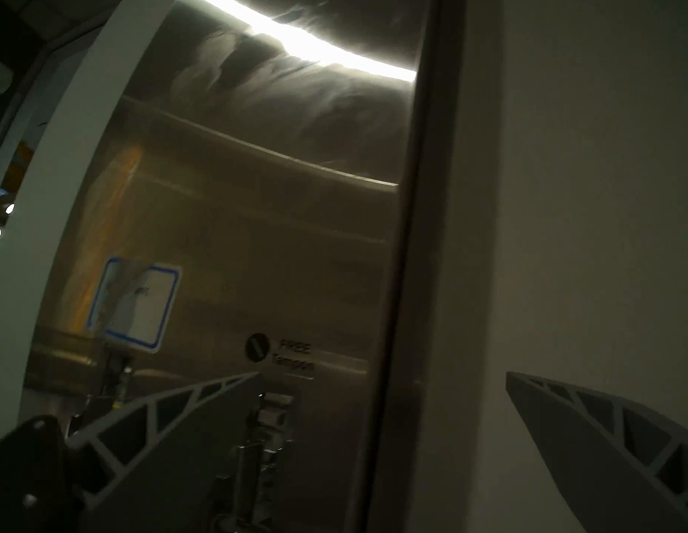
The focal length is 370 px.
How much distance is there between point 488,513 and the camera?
0.184m

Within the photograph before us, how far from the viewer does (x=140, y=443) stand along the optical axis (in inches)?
2.94

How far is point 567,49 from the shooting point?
0.844 ft

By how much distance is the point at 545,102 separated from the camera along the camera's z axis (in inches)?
9.84

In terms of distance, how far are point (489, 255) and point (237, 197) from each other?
17.2 centimetres

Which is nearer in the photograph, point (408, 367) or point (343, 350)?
point (343, 350)

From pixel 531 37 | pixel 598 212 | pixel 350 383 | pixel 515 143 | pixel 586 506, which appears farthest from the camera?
pixel 531 37

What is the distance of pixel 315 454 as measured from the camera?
0.577 ft

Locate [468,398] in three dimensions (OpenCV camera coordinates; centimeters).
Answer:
(7.4, 8.0, 20.8)

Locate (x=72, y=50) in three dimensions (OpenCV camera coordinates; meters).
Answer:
(-1.319, -1.031, 1.543)

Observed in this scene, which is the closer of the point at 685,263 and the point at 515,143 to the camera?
the point at 685,263

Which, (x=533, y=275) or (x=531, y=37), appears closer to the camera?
(x=533, y=275)

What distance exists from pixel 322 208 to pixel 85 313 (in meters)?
0.203

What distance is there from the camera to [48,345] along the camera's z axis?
276 millimetres

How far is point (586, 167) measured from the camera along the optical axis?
225 millimetres

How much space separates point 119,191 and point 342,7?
235 millimetres

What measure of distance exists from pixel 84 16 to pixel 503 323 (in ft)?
6.761

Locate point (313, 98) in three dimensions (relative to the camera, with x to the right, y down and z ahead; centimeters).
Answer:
(-2.2, -11.7, 25.2)

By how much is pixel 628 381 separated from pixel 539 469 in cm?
7.4

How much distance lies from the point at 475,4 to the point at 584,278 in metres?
0.272

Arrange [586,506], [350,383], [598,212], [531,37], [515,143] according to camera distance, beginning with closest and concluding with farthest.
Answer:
[586,506] → [350,383] → [598,212] → [515,143] → [531,37]

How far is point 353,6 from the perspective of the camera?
10.76 inches

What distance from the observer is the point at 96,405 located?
0.228 meters
